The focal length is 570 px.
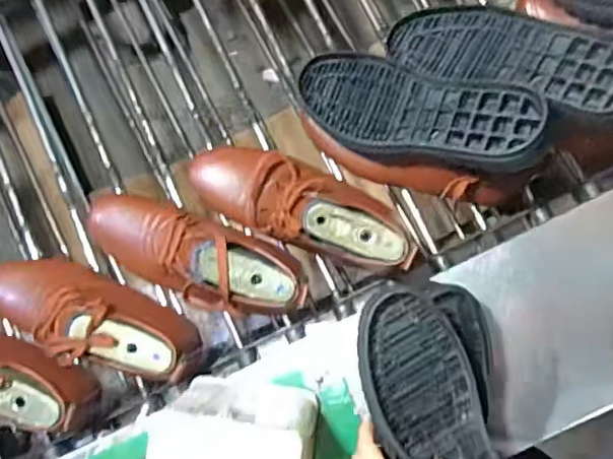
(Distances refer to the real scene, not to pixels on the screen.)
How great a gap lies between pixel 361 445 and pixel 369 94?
378mm

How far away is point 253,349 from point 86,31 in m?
0.69

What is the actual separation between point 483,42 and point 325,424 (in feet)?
1.52

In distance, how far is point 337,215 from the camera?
601 millimetres

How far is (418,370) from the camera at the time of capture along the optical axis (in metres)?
0.57

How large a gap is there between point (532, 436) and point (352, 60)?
47.3 cm

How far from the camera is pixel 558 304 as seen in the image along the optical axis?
657 millimetres

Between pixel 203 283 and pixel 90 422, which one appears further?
pixel 90 422

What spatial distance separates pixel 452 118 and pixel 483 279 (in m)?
0.19

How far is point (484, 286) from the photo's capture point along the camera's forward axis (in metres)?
0.64

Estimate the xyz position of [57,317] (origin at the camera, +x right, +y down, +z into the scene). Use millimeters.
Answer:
(-272, 96, 624)

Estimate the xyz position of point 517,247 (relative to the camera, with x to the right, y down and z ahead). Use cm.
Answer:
(23.9, 2.0, 65.1)

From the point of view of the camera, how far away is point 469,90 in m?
0.58

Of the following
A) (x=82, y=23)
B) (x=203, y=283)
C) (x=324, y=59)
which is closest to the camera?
(x=203, y=283)

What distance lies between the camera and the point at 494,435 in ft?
2.07

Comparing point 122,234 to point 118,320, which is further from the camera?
point 122,234

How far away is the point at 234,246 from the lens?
2.066ft

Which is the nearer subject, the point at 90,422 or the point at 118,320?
the point at 118,320

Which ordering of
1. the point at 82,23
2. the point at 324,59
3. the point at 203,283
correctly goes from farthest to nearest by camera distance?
the point at 82,23
the point at 324,59
the point at 203,283

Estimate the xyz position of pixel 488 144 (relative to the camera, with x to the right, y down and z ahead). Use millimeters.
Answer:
(176, -82, 554)

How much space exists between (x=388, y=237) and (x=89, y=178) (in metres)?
0.98

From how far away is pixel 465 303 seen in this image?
1.942ft

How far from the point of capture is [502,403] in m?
0.64
